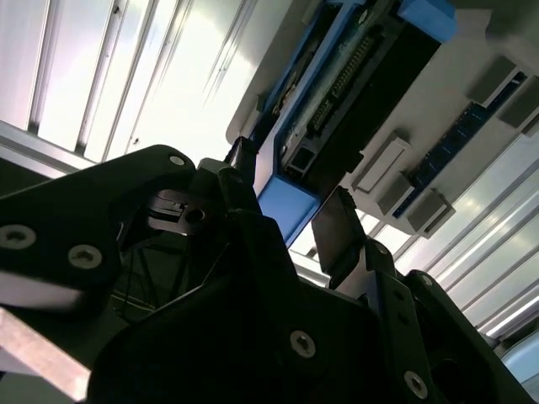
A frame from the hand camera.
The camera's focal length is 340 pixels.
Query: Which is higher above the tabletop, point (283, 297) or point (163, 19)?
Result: point (283, 297)
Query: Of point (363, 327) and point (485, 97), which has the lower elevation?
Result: point (485, 97)
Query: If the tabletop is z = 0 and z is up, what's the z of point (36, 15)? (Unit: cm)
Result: 0.0
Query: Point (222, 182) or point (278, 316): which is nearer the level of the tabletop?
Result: point (222, 182)
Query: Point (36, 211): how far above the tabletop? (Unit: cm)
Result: 21.3
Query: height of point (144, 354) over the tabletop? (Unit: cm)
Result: 23.2
